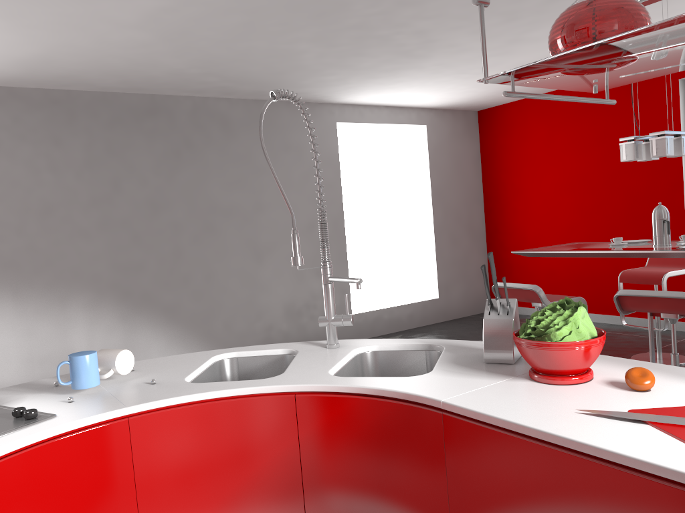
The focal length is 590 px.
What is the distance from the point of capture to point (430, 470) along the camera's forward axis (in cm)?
149

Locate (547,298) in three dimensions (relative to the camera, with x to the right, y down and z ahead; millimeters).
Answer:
(1288, 267, 3726)

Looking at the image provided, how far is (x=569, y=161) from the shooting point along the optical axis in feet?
21.6

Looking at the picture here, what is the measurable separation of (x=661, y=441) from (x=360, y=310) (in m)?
5.66

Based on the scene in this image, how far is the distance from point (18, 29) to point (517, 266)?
5.80m

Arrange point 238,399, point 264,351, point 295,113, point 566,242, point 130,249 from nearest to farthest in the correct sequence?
1. point 238,399
2. point 264,351
3. point 130,249
4. point 295,113
5. point 566,242

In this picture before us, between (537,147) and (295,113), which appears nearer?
(295,113)

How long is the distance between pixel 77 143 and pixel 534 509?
4777 millimetres

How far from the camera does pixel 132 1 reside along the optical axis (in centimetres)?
319

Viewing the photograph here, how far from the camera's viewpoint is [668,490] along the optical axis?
0.99 meters

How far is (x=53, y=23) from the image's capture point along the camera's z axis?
3418 millimetres

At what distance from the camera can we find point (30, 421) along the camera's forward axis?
152 cm

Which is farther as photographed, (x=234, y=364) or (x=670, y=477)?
(x=234, y=364)

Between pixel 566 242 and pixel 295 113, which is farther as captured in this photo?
pixel 566 242

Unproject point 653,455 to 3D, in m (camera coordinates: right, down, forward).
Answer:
(0.54, 0.35, 1.04)

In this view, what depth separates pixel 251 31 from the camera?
3823 millimetres

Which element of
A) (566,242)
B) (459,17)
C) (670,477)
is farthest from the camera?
(566,242)

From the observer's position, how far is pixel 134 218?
5215mm

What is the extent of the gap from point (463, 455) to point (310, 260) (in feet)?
16.1

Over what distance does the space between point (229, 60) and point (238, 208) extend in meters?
1.67

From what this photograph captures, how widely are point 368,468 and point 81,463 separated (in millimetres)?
748

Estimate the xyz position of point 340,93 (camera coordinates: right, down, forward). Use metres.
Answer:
(-0.02, -1.62, 5.89)

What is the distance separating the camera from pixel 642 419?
1.19 metres
